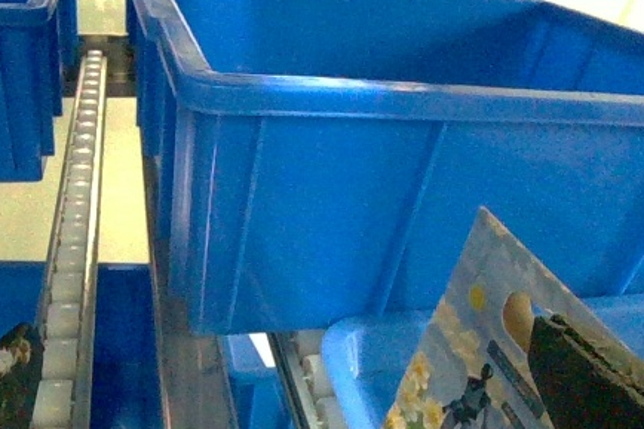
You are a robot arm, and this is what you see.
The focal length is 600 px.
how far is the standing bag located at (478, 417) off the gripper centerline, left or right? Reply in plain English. For the standing bag located at (478, 417): 9.5 centimeters right.
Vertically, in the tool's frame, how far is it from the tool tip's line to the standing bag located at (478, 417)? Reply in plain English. About 13.9 centimeters down.
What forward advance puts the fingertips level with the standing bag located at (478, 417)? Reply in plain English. About 10.0 centimeters, forward only.
